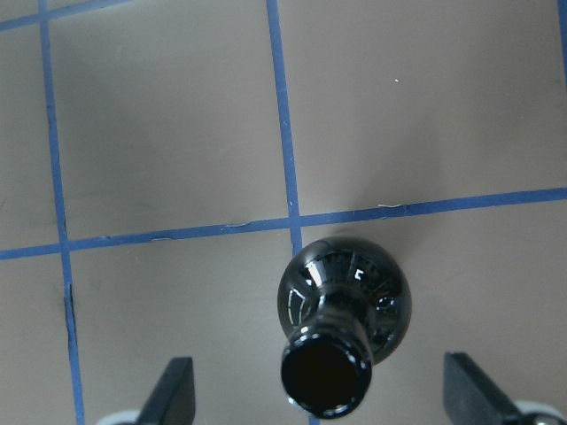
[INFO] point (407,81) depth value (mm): 358
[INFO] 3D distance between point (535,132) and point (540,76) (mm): 47
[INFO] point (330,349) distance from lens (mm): 128
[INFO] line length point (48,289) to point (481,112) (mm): 453
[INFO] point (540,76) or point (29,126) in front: point (540,76)
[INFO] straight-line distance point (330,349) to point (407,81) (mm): 292
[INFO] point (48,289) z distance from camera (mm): 425
